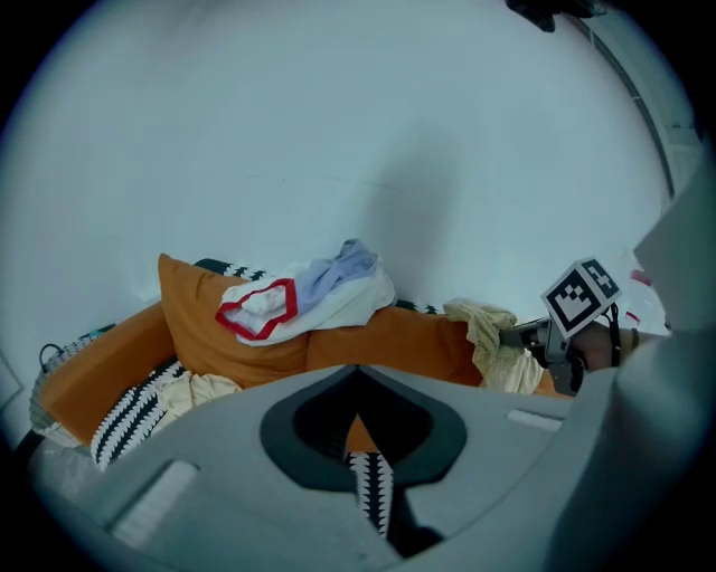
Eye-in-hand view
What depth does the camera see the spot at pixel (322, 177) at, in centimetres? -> 39.6cm
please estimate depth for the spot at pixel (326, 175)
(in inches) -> 15.5in
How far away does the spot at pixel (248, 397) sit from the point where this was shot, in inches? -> 2.4in
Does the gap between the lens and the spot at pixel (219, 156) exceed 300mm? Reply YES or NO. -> YES
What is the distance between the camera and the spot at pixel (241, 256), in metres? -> 0.495m
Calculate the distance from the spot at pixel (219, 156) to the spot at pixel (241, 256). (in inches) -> 13.8in
